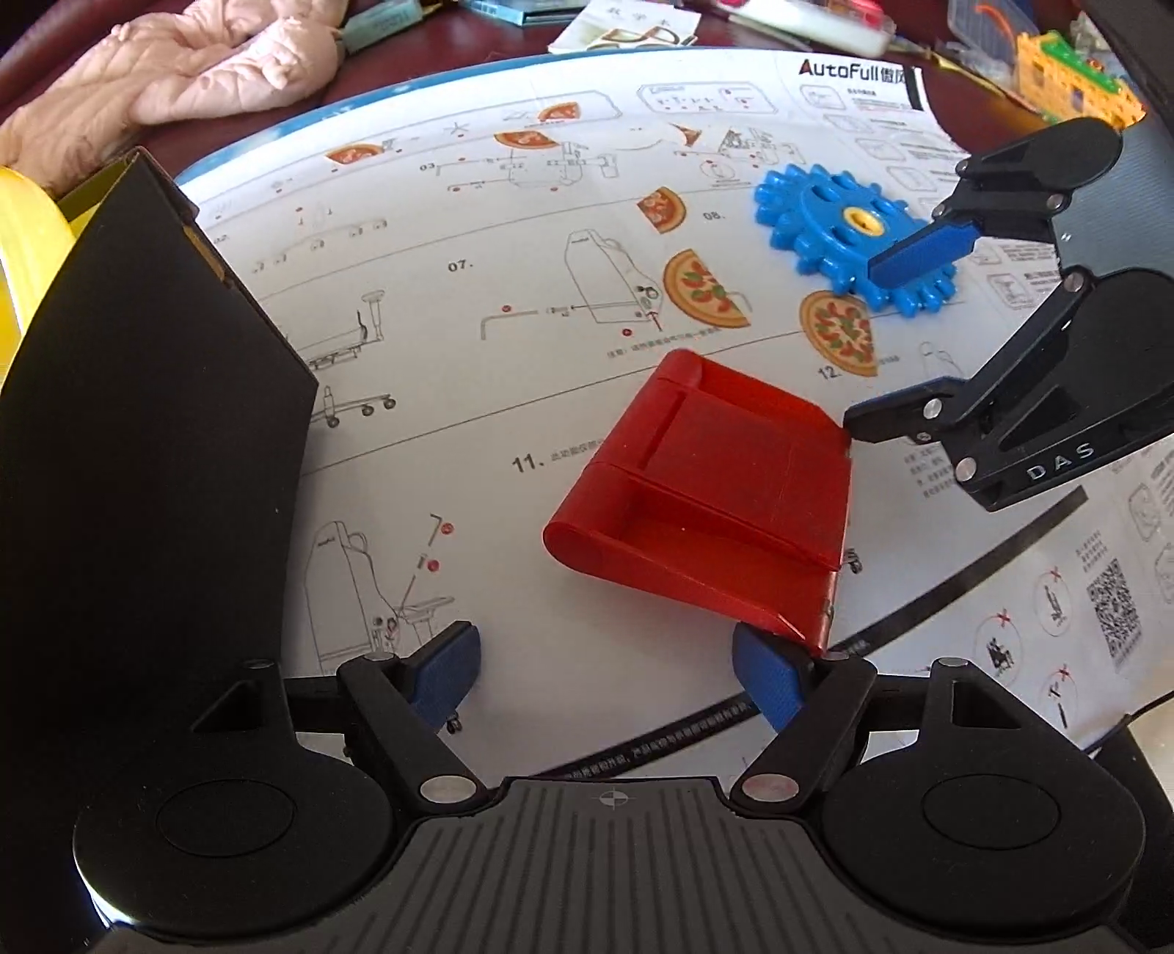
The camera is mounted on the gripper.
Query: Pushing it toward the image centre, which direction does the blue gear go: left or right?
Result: left
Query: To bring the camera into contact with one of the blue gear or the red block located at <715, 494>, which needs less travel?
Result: the red block
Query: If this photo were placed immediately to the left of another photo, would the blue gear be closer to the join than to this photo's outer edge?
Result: yes
